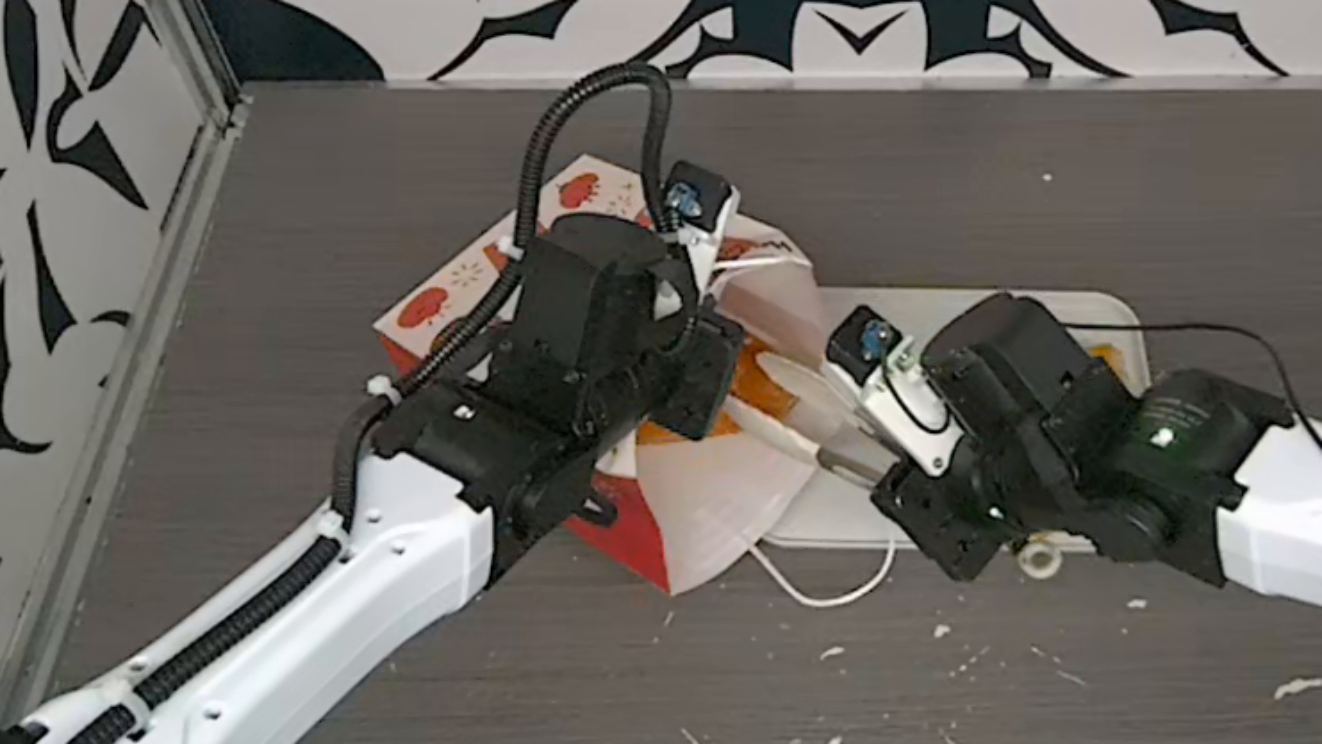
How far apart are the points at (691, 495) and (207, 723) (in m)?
0.50
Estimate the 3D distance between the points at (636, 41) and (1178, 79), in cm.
50.5
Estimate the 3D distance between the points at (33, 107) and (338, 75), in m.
0.30
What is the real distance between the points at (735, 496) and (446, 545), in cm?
39.2
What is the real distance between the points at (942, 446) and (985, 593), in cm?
25.2
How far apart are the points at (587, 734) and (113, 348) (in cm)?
54.0
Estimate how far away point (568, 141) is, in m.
0.59
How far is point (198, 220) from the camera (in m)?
1.18
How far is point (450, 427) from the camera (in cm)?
59.1
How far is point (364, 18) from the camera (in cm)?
121.7
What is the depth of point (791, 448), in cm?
83.9
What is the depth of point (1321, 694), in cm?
87.9
